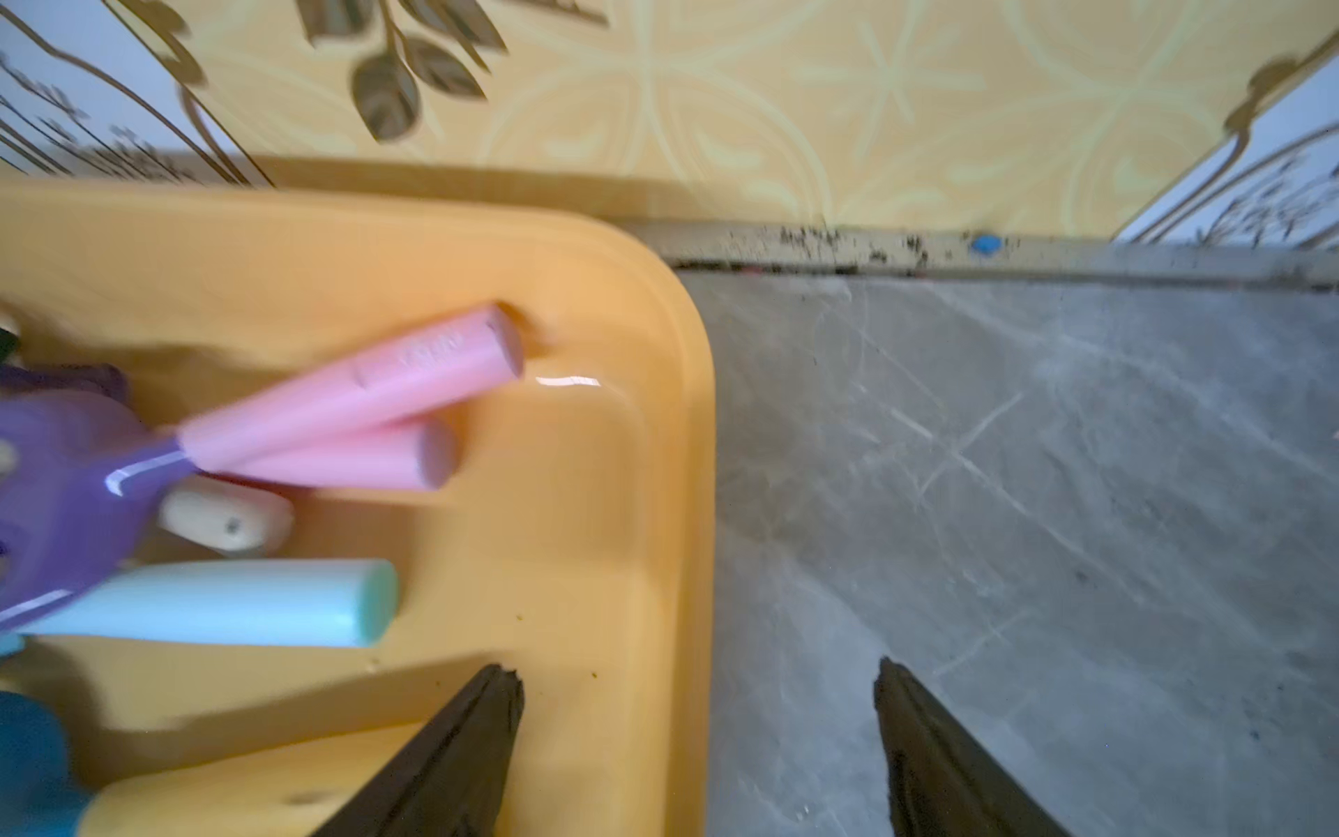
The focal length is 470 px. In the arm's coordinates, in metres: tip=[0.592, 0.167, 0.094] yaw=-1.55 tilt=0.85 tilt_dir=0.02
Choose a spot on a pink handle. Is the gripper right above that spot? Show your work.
Pink handle: at (346, 406)
Where the gripper would land: (685, 681)
Gap right in the image ≈ -0.115 m
Gap up in the image ≈ 0.073 m
Image right, in the arm's axes = (cos(yaw), sin(yaw)) = (cos(-1.55), sin(-1.55)) = (0.021, -1.000)
Image up, in the arm's axes = (-sin(yaw), cos(yaw)) = (1.000, 0.021)
Move = gap right * image right + gap up * image up = -0.115 * (0.021, -1.000) + 0.073 * (1.000, 0.021) = (0.071, 0.117) m
New position = tip + move = (0.592, 0.167) + (0.071, 0.117) = (0.663, 0.284) m
Distance to move = sqrt(0.071^2 + 0.117^2) = 0.137 m
Lined up (within 0.02 m)? 0.137 >= 0.02, so no
